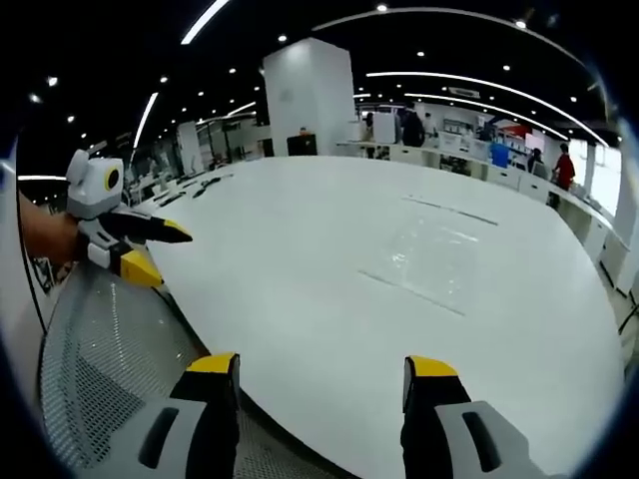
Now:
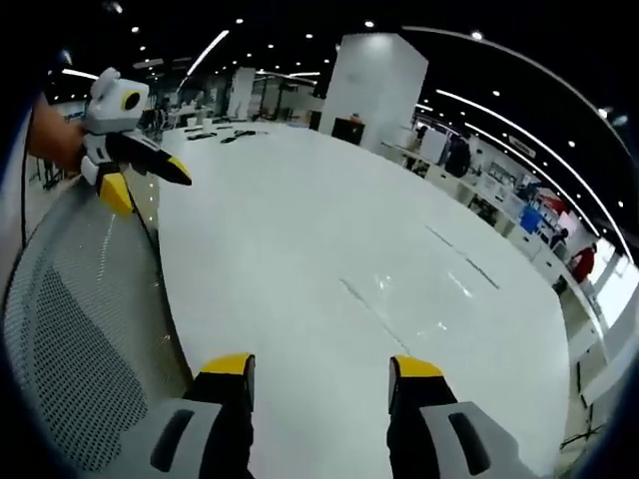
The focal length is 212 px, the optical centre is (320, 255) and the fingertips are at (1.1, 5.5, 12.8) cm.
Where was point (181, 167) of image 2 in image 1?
[177, 226]
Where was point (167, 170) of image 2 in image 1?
[166, 233]
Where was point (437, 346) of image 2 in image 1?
[466, 293]
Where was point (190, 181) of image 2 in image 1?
[189, 237]
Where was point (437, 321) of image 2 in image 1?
[457, 273]
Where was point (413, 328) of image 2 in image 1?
[442, 288]
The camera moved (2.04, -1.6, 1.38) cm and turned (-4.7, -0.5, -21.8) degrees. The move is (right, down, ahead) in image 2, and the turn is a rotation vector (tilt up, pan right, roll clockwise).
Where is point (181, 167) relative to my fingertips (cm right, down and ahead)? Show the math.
In image 1: (177, 226)
Lens distortion: too large to triangulate
Depth by eye ≈ 20.7 cm
Right of the camera ≈ -17.5 cm
Down from the camera ≈ -11.2 cm
From the fingertips = (right, down, depth) − fingertips = (-17.5, -11.2, 20.7) − (1.1, 5.5, 12.8) = (-18.6, -16.7, 7.9) cm
If I closed now, would that point be between the fingertips? no
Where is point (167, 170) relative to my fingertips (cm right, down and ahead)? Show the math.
In image 1: (166, 233)
Lens distortion: too large to triangulate
Depth by eye ≈ 19.6 cm
Right of the camera ≈ -19.0 cm
Down from the camera ≈ -10.7 cm
From the fingertips = (right, down, depth) − fingertips = (-19.0, -10.7, 19.6) − (1.1, 5.5, 12.8) = (-20.1, -16.2, 6.8) cm
If I closed now, would that point be between the fingertips? no
